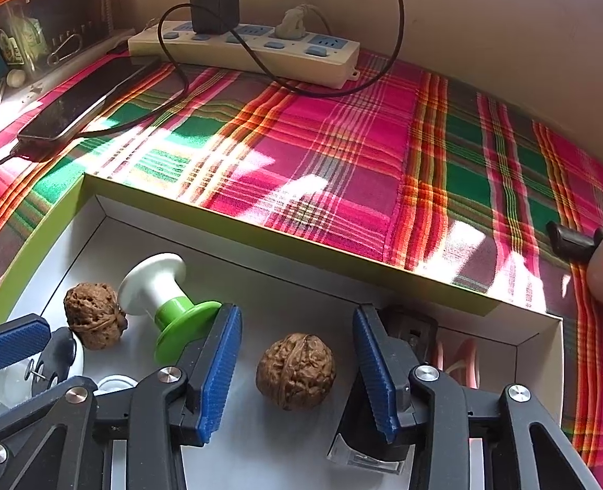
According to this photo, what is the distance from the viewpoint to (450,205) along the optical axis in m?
0.187

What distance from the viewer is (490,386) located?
0.122 meters

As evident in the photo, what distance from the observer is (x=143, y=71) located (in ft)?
0.836

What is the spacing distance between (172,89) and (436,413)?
0.297m

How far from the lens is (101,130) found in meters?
0.209

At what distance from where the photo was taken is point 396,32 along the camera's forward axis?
11.57 inches

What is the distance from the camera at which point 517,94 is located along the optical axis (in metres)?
0.286

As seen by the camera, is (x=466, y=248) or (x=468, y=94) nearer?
(x=466, y=248)

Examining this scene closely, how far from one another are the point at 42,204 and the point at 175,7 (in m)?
0.222

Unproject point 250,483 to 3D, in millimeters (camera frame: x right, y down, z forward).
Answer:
(-19, 93, 98)

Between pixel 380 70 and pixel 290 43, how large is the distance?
99 mm

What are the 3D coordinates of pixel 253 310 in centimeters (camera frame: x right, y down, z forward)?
(-2.1, 2.9, 13.8)

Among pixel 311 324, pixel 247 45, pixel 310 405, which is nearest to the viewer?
pixel 310 405

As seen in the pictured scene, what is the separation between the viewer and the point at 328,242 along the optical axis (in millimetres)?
162

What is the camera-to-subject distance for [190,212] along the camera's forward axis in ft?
0.419

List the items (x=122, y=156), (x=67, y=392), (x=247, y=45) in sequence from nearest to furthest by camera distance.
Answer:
(x=67, y=392), (x=122, y=156), (x=247, y=45)

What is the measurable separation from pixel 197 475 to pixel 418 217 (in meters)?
0.172

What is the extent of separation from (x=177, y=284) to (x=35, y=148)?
8.16 inches

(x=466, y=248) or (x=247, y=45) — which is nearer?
(x=466, y=248)

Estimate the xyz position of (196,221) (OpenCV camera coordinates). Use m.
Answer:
(-0.044, -0.010, 0.131)

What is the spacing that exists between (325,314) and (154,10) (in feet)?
1.618

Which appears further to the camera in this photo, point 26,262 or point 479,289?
point 479,289

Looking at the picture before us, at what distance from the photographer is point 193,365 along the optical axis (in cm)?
8.4
